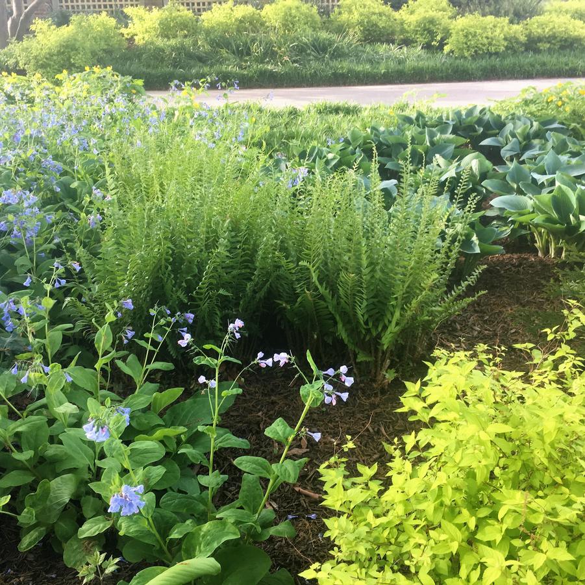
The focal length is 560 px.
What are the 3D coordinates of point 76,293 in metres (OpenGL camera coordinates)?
(-0.88, 0.00, -2.26)

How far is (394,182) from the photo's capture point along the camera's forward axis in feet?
10.1

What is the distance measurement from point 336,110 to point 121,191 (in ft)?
16.3

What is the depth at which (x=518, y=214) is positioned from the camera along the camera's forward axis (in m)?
2.94

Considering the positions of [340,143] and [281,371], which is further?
[340,143]

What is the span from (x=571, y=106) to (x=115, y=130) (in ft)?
13.8

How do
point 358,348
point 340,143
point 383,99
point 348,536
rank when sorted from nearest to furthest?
point 348,536, point 358,348, point 340,143, point 383,99

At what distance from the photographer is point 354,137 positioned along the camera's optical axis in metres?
4.13

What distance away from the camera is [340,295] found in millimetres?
2209

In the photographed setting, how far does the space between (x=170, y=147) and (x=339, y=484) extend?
8.60ft

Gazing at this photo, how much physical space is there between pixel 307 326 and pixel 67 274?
44.7 inches

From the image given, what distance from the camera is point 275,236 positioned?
2314mm

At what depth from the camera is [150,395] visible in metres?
1.72

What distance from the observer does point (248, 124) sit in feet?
14.3

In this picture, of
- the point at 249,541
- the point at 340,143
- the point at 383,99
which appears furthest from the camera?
the point at 383,99

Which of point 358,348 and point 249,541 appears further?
point 358,348

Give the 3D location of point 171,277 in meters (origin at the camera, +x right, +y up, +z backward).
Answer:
(-0.46, 0.06, -2.12)

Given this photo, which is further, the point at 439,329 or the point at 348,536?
the point at 439,329

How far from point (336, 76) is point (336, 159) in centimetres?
782

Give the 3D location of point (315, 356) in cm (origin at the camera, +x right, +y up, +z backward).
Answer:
(10, -27, -234)

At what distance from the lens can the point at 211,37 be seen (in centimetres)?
1221

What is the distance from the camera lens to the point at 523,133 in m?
4.18

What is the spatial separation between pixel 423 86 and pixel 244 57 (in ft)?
12.4
